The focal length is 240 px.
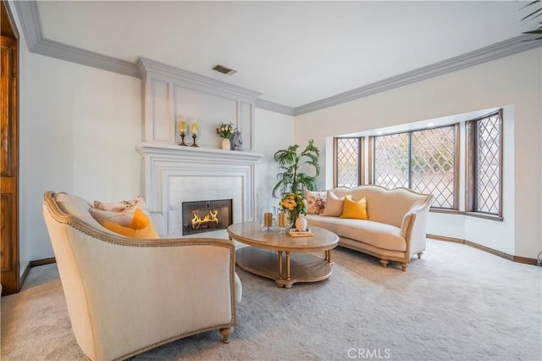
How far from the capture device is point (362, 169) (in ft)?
16.8

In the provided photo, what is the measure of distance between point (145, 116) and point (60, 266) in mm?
2621

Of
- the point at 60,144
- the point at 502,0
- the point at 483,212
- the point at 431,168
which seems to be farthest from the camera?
the point at 431,168

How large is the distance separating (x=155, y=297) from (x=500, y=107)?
423 cm

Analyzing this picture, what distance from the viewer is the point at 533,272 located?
263cm

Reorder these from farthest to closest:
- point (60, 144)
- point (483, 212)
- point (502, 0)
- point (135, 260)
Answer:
point (483, 212)
point (60, 144)
point (502, 0)
point (135, 260)

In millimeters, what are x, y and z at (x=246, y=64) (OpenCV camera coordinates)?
(-358, -1656, 3438)

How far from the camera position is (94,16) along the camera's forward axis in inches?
95.3

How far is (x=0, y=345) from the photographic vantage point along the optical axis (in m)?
1.48

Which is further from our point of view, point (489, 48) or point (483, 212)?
point (483, 212)

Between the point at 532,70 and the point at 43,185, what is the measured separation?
5.85 meters

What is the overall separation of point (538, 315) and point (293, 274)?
75.7 inches

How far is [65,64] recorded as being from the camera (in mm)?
2955

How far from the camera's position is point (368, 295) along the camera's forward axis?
2.16 m

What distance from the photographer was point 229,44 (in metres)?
2.91

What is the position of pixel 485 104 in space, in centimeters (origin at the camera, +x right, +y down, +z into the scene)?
(278, -98, 311)

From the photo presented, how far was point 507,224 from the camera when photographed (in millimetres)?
3107

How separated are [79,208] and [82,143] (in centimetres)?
213

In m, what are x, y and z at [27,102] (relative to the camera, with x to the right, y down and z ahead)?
(-2.73, -0.87, 2.69)

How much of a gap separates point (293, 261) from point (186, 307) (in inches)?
63.6

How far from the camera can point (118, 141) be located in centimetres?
329

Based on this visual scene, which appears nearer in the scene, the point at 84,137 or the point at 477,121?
the point at 84,137

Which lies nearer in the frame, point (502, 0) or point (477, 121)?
point (502, 0)
